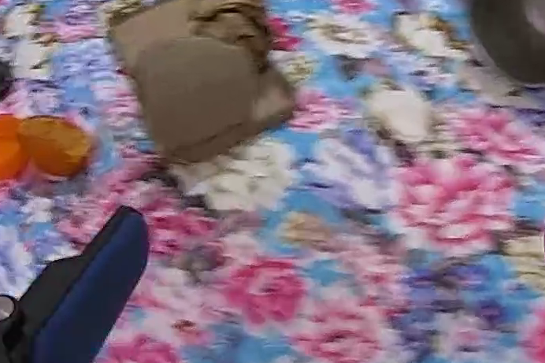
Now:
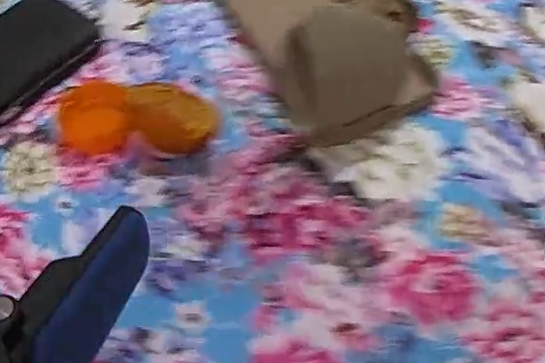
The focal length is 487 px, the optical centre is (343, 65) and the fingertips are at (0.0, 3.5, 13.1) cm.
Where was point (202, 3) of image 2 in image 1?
[97, 39]
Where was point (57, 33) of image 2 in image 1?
out of view
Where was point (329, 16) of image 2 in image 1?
[166, 47]
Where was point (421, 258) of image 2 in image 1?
[258, 263]
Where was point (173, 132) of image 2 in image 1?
[57, 158]
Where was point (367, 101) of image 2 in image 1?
[215, 120]
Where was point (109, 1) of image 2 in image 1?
[20, 43]
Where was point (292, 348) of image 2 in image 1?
[140, 341]
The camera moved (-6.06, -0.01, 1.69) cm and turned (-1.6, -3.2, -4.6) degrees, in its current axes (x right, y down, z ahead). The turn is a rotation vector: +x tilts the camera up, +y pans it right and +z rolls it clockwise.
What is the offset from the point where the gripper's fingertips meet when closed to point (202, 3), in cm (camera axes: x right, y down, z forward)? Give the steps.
Match in image 1: (97, 39)
Lens distortion: too large to triangulate
Depth ≈ 29.3 cm
Right of the camera ≈ -8.9 cm
Down from the camera ≈ -3.9 cm
From the fingertips = (right, down, depth) - fingertips = (-8.9, -3.9, 29.3) - (0.0, 3.5, 13.1) = (-8.9, -7.4, 16.2) cm
If I closed now, would that point be between the fingertips? no
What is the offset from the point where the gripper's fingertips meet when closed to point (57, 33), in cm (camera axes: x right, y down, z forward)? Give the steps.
Match in image 1: out of view, so can't triangulate
Depth ≈ 24.8 cm
Right of the camera ≈ -16.7 cm
Down from the camera ≈ -1.9 cm
From the fingertips = (right, down, depth) - fingertips = (-16.7, -1.9, 24.8) - (0.0, 3.5, 13.1) = (-16.7, -5.4, 11.7) cm
If I closed now, would that point be between the fingertips? no
